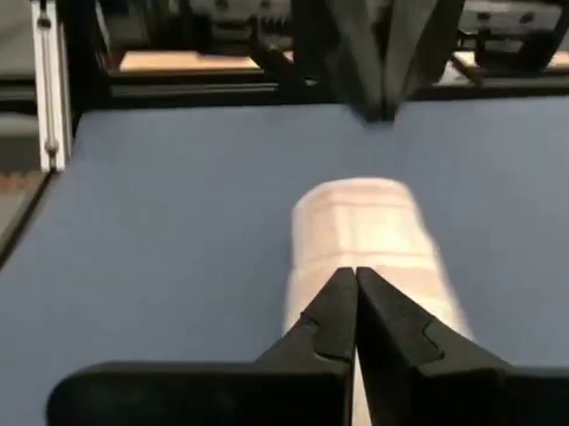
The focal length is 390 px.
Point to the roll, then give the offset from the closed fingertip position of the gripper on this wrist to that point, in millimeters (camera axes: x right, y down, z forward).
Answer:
(360, 231), offset (24, -8, 115)

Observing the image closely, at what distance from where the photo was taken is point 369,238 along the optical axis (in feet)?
0.714

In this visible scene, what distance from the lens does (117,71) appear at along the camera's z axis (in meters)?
0.474

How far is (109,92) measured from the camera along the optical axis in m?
0.427

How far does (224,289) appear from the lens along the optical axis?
0.252m

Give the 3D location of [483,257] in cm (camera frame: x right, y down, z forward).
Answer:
(14.4, 3.2, 26.8)

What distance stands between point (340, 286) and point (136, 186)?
0.278 m

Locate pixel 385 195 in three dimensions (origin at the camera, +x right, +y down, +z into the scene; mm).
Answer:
(66, -11, 245)

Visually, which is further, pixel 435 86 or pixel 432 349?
pixel 435 86

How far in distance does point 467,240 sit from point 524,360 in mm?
95

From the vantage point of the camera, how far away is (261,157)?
1.179 ft

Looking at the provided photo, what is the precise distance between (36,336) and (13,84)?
33.9 centimetres

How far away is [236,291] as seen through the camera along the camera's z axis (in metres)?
0.250

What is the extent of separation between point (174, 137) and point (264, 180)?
4.36 inches

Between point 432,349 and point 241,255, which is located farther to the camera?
point 241,255

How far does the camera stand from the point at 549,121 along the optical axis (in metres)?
0.414

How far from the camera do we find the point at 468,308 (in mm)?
237

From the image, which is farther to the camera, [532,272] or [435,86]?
[435,86]
